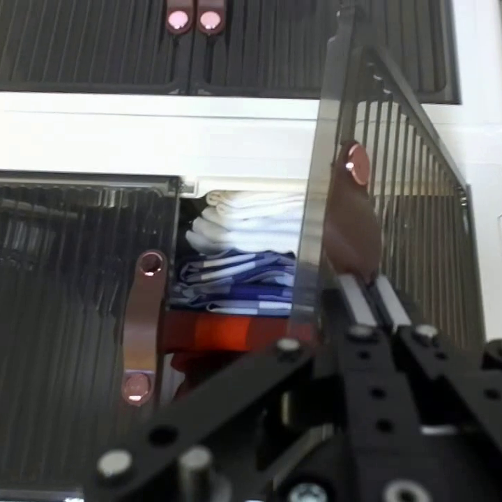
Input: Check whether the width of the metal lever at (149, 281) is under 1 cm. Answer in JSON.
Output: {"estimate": false}
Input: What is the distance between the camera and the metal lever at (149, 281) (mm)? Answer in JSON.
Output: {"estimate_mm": 309}
